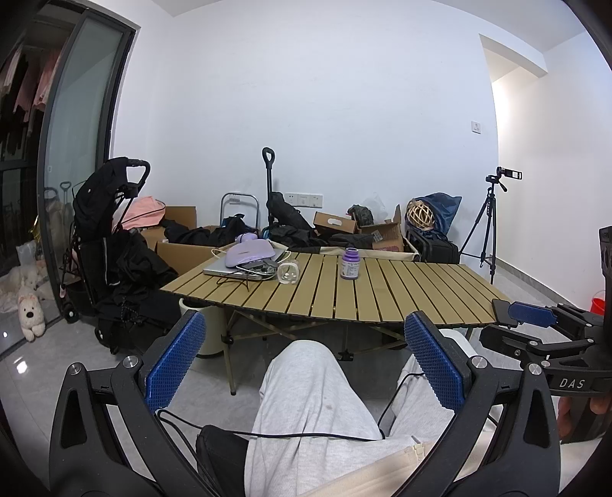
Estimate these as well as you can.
Does this frame include the laptop?
yes
What's the z-distance of the spot at pixel [190, 249] from the camera? Roughly is fine.
107 centimeters
Is there a black stroller in view?
yes
Point to the slatted wooden table, then give the depth in centimetres. It may not be in the frame, in which case answer 'none'.
[402, 291], 71 centimeters
Need the farther of the purple bottle and the spot at pixel [421, 154] from the camera. It may not be in the frame, in which case answer 'none'.
the spot at pixel [421, 154]
